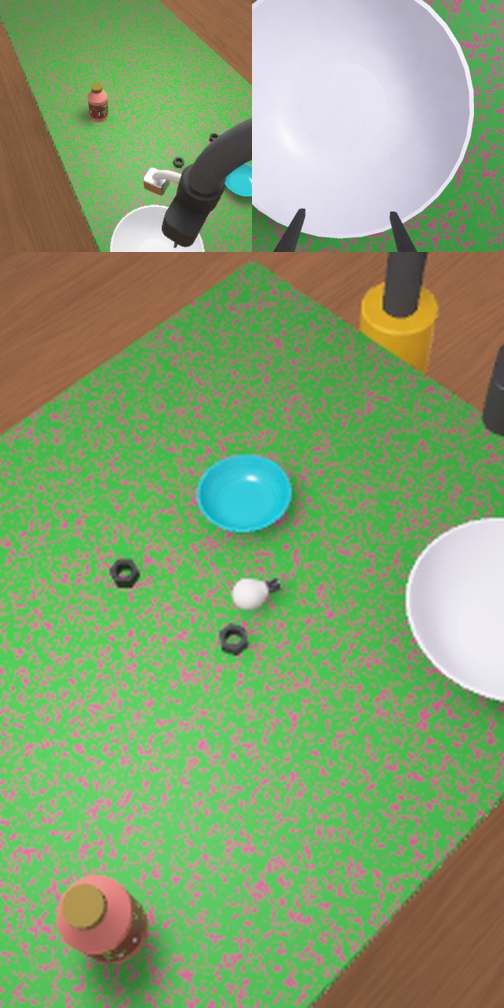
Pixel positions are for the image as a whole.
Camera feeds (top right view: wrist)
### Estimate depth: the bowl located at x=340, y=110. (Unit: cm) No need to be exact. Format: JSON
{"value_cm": 26}

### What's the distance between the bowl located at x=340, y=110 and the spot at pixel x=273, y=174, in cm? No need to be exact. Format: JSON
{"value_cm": 8}

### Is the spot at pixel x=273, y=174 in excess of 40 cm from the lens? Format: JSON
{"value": false}

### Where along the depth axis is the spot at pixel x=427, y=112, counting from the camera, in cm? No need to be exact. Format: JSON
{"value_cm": 25}

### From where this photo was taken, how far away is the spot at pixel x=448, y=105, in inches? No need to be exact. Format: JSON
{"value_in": 9}

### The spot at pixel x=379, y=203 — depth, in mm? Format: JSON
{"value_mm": 239}

